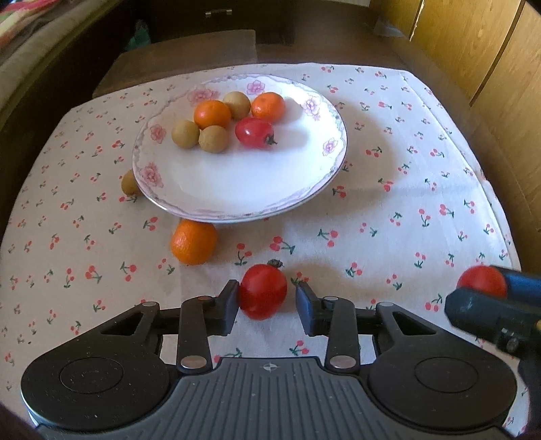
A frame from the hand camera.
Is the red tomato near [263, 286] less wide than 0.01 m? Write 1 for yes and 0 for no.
0
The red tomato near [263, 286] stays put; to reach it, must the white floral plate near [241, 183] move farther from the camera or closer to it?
Closer.
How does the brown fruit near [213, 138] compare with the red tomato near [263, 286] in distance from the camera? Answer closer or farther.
Farther.
